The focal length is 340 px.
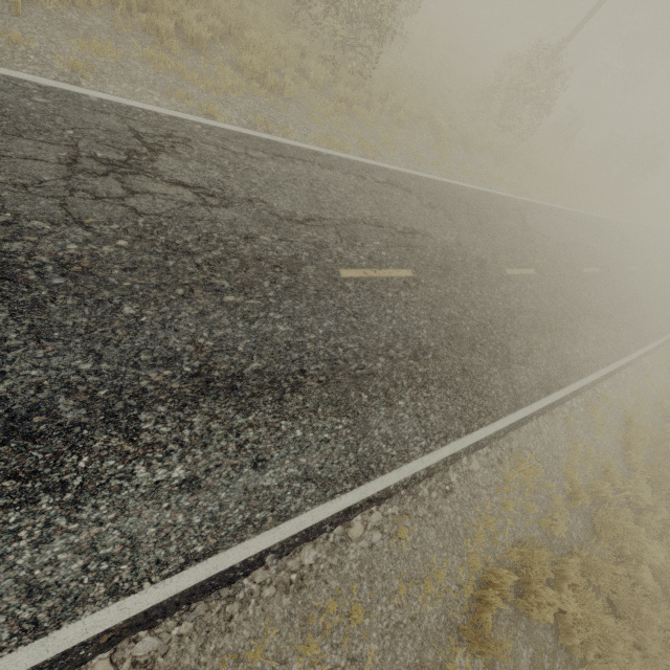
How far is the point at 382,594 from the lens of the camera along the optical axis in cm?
448

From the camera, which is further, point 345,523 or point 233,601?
point 345,523

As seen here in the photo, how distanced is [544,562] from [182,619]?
556cm

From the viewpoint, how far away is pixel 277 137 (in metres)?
7.48

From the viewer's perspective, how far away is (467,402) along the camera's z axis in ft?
21.8

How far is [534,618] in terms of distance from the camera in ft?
16.6

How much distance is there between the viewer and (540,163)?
695 inches

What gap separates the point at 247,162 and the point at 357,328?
3.90 metres

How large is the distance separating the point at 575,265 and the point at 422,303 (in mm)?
9622

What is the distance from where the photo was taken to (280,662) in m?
3.65

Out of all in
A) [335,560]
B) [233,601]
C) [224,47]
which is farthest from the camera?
[224,47]

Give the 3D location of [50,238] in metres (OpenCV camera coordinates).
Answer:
(-3.49, -1.19, 4.12)

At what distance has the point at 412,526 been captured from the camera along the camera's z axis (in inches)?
202

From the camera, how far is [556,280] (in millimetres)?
11422

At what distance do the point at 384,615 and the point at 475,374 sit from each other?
459cm

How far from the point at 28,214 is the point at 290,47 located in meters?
8.69

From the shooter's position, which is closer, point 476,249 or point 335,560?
point 335,560

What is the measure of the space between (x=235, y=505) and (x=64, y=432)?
1939 millimetres

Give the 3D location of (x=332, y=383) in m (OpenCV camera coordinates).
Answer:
(-0.04, 0.76, 5.24)

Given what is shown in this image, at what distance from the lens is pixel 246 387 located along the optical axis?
4.53 metres

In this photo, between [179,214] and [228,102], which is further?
[228,102]

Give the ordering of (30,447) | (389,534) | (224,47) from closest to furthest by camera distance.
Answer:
1. (30,447)
2. (389,534)
3. (224,47)

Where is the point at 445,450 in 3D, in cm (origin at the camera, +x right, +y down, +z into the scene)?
(194, 203, 589)
